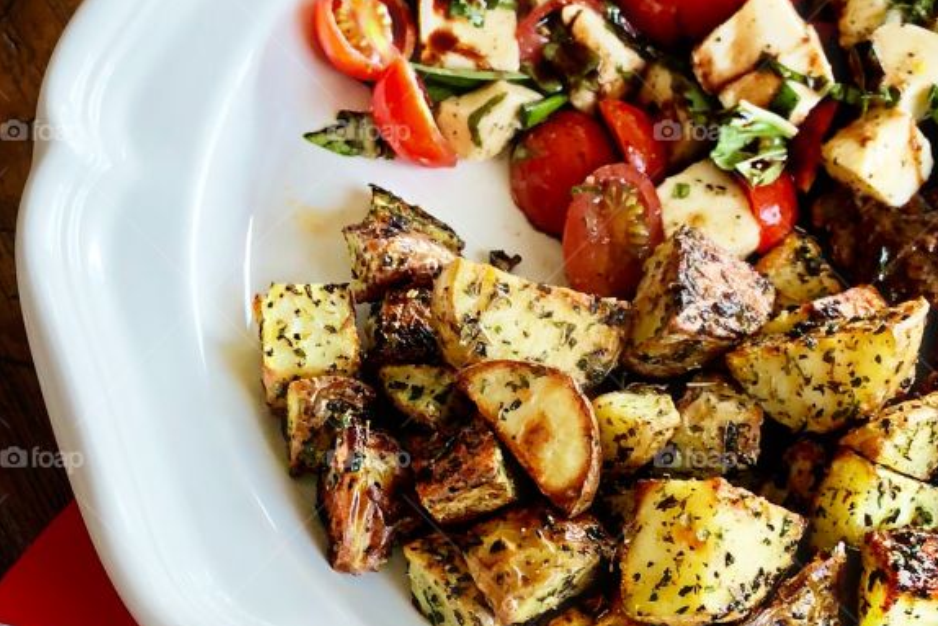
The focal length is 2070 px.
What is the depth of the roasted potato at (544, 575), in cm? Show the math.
Endpoints: (478, 590), (598, 522)
True size ≈ 2.3 cm
Size in the image = √((598 − 478)² + (590 − 522)²) = 138 px
Distance from the camera = focal length × true size ÷ size in the image = 2070 × 2.3 ÷ 138 = 34.5 cm
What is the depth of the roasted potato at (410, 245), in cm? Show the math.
Endpoints: (345, 245), (463, 245)
True size ≈ 2.1 cm
Size in the image = 463 − 345 = 118 px
Distance from the camera = focal length × true size ÷ size in the image = 2070 × 2.1 ÷ 118 = 36.8 cm
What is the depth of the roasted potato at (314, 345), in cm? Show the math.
Endpoints: (278, 283), (278, 408)
True size ≈ 2.2 cm
Size in the image = 408 − 283 = 125 px
Distance from the camera = focal length × true size ÷ size in the image = 2070 × 2.2 ÷ 125 = 36.4 cm
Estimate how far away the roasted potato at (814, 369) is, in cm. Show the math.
Endpoints: (730, 378), (928, 306)
True size ≈ 3.7 cm
Size in the image = √((928 − 730)² + (378 − 306)²) = 211 px
Distance from the camera = focal length × true size ÷ size in the image = 2070 × 3.7 ÷ 211 = 36.3 cm
